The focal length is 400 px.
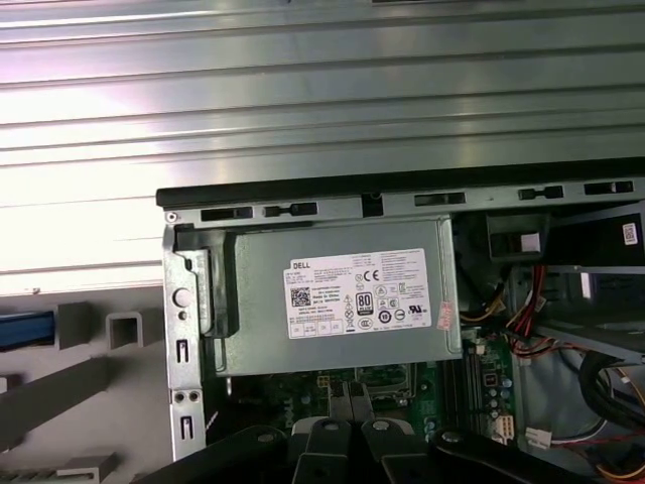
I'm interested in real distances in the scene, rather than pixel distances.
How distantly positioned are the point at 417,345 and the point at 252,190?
12.1 cm

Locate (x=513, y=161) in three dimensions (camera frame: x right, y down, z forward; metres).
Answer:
(0.184, -0.082, 0.382)

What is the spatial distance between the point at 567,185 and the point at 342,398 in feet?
0.55

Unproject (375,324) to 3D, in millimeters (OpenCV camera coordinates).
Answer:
(29, 42, 216)

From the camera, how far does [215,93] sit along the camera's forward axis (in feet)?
1.25

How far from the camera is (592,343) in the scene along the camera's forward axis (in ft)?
0.87

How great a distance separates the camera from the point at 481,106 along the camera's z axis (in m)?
0.38

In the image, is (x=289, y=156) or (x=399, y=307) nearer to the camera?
(x=399, y=307)

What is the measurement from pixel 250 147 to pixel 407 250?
22.1cm

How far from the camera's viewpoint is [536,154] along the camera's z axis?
15.09 inches

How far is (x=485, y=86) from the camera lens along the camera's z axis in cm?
38.5

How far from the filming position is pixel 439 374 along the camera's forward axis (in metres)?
0.35

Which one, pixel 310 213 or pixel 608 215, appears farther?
pixel 608 215

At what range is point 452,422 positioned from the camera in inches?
13.68

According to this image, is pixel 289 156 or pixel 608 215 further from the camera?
pixel 289 156

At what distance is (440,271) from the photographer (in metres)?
0.22

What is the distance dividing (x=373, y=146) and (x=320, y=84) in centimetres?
7.9
